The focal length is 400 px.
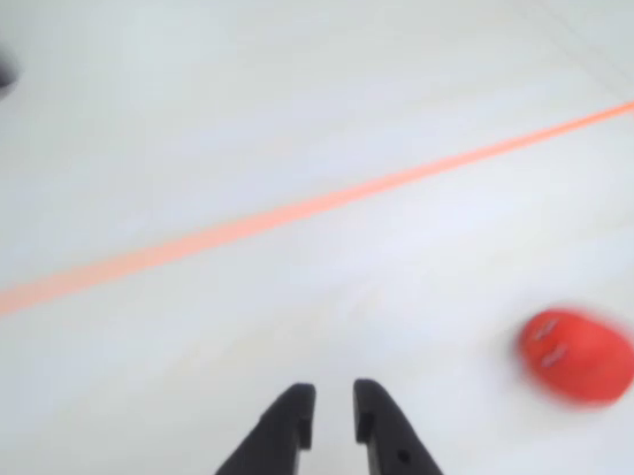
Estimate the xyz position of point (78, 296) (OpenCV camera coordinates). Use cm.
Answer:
(-15.7, 3.8, 24.8)

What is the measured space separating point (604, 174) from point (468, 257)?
13.6 centimetres

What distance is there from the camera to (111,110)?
12.90 inches

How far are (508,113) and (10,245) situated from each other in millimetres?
391

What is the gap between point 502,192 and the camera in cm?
31.5

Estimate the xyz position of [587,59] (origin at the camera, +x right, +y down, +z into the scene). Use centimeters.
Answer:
(23.9, -15.7, 39.2)

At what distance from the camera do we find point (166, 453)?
203 mm

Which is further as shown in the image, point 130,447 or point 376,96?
point 376,96

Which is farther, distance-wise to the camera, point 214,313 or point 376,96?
point 376,96

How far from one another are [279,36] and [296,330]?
0.919ft

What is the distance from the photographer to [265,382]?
22.8 centimetres

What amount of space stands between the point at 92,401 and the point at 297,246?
16.0cm

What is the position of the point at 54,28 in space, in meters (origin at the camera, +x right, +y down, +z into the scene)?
(-0.247, -0.197, 0.372)

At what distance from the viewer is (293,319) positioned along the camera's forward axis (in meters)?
0.252

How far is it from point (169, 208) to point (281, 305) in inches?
4.38

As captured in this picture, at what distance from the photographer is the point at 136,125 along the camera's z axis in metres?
0.322

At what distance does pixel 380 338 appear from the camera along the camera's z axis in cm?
25.0

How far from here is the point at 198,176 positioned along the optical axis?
302mm

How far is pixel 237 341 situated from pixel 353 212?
12.5cm

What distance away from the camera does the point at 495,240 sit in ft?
0.966

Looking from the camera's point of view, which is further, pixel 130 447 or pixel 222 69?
pixel 222 69
